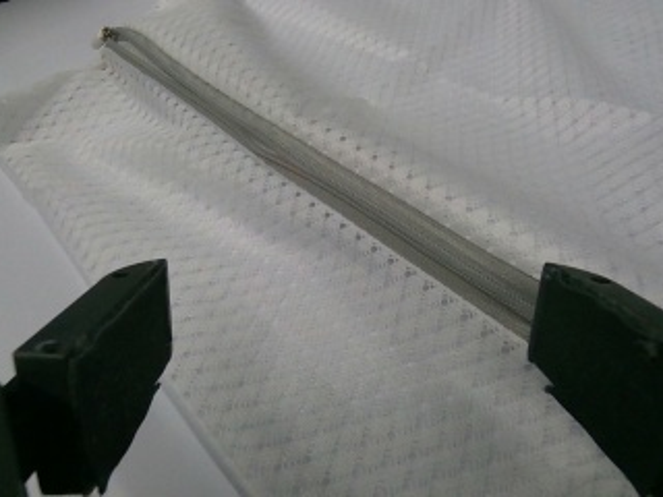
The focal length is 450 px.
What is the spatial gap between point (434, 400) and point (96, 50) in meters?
0.26

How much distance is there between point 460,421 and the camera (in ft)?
0.39

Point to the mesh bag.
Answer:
(365, 342)

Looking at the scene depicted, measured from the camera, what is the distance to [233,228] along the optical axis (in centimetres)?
16.1

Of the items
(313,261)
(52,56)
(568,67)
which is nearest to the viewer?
(313,261)

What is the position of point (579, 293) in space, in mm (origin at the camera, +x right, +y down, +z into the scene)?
(44, 8, 83)

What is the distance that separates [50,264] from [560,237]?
17.0 cm

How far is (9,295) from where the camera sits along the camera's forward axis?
0.15 meters

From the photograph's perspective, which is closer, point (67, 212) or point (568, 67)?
point (67, 212)

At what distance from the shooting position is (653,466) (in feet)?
0.23

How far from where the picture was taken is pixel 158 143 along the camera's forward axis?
0.620 ft

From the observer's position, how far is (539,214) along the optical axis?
149 millimetres

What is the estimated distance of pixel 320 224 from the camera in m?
0.16

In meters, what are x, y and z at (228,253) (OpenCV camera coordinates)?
(-0.036, 0.002, 0.155)

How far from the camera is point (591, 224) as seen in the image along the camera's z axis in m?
0.15

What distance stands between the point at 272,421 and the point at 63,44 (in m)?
0.26

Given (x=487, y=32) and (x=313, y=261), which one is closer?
(x=313, y=261)

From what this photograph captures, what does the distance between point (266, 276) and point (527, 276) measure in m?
0.08
